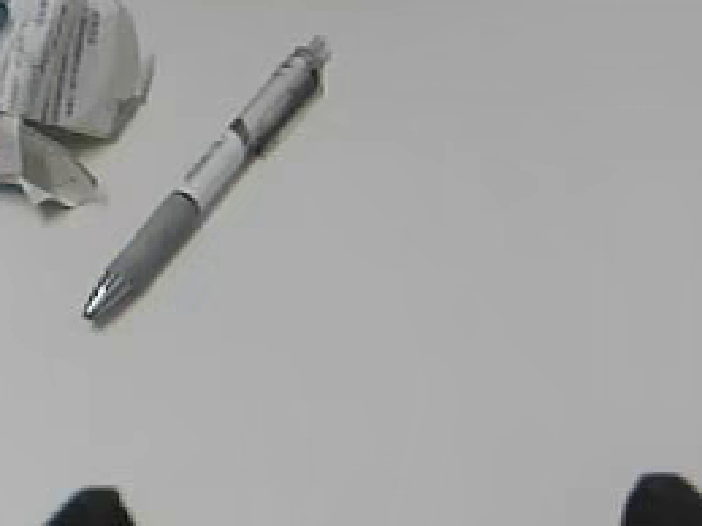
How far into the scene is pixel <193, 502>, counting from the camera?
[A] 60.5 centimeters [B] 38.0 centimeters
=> B
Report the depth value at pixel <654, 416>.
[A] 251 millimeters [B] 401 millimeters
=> B
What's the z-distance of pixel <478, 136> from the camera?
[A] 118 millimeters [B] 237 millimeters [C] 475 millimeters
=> C
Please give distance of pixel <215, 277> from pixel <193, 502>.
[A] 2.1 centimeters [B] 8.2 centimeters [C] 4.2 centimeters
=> B
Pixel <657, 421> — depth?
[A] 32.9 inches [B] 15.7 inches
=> B
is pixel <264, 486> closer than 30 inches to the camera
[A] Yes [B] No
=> A
